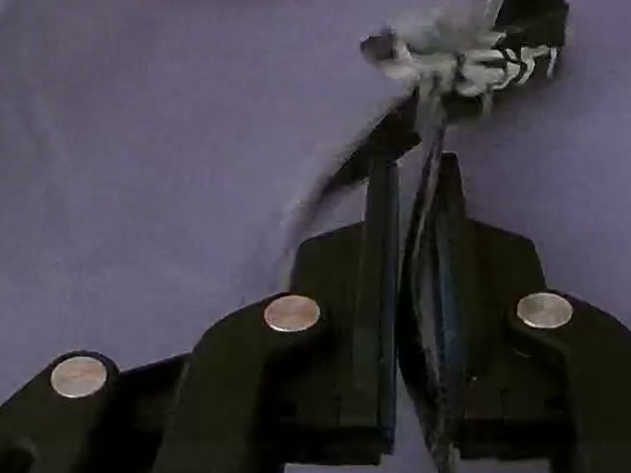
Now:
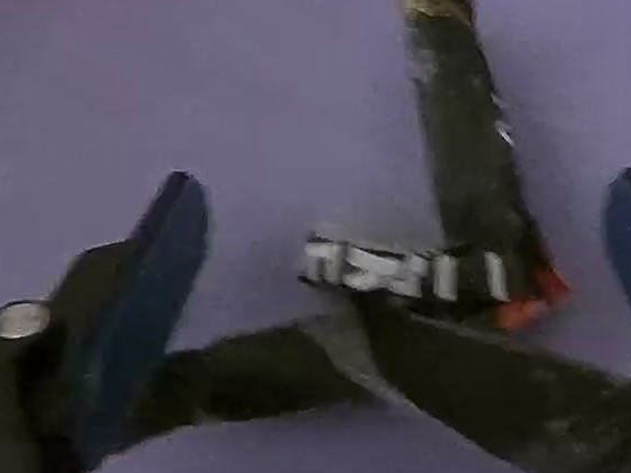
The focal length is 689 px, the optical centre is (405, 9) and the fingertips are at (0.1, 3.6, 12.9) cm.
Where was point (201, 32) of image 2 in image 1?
[299, 56]
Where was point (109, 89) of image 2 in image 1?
[211, 115]
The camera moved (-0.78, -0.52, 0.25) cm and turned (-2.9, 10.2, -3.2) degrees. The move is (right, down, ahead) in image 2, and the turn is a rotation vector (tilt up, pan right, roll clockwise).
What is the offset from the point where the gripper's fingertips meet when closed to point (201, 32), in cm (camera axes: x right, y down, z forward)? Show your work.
Match in image 1: (299, 56)
Lens distortion: too large to triangulate
Depth ≈ 16.6 cm
Right of the camera ≈ -5.1 cm
Down from the camera ≈ 0.6 cm
Offset = (right, down, depth) − fingertips = (-5.1, 0.6, 16.6) − (0.1, 3.6, 12.9) = (-5.2, -3.0, 3.7) cm
Between the fingers? no
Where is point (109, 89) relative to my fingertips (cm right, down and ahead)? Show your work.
Match in image 1: (211, 115)
Lens distortion: too large to triangulate
Depth ≈ 15.9 cm
Right of the camera ≈ -7.4 cm
Down from the camera ≈ 2.0 cm
Offset = (right, down, depth) − fingertips = (-7.4, 2.0, 15.9) − (0.1, 3.6, 12.9) = (-7.5, -1.6, 3.0) cm
Between the fingers? no
